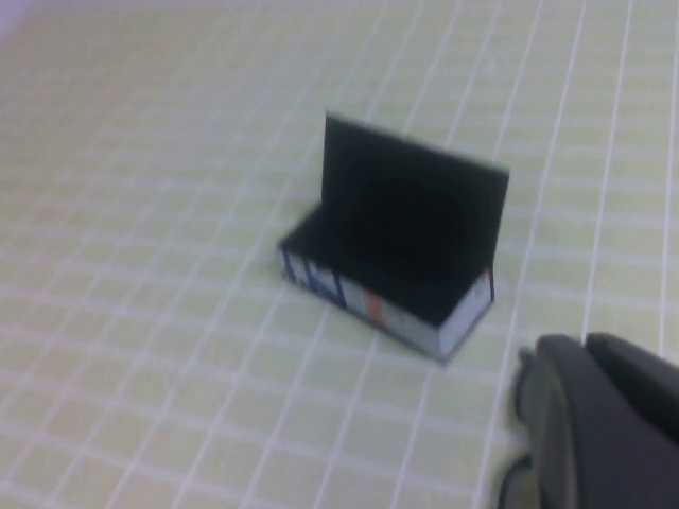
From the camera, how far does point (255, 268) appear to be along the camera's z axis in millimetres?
565

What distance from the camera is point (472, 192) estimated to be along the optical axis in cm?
44.5

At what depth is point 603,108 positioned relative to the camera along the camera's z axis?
22.84 inches

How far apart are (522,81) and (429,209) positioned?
24.5 centimetres

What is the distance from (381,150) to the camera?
18.91 inches

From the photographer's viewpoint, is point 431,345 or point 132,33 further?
point 132,33

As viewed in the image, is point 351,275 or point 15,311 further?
point 15,311

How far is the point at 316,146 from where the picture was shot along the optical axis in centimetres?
65.0

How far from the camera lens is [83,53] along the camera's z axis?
36.13 inches

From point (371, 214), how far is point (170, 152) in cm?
30.2

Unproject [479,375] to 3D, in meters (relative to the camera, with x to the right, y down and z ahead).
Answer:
(0.098, 0.075, 0.447)

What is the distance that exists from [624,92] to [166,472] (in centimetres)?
50.2

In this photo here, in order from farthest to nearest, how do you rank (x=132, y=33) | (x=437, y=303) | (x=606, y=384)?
(x=132, y=33)
(x=437, y=303)
(x=606, y=384)

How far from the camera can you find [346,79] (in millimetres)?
714

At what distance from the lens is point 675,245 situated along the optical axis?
0.471 meters

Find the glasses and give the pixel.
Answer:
(510,478)

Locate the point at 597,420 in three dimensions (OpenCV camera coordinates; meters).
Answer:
(0.034, 0.020, 0.084)

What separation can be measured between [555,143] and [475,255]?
0.561 ft
